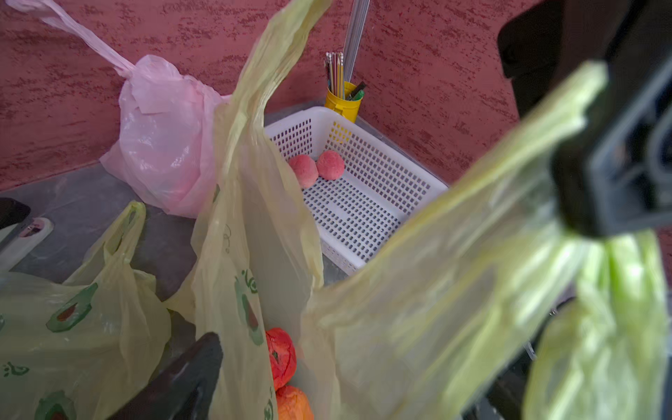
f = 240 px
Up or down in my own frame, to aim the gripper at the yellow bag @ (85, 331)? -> down
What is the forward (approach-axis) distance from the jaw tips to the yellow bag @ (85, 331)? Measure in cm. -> 11.9 centimetres
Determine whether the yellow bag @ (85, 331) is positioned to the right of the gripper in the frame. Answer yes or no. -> no
